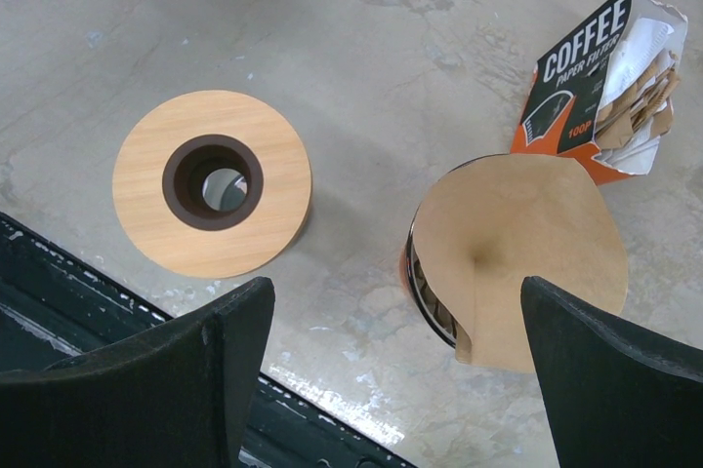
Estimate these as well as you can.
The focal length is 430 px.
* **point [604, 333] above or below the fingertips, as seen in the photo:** below
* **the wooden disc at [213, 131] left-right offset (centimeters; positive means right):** -12
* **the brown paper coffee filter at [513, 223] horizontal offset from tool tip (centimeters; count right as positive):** 7
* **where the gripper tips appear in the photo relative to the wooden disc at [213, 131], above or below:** below
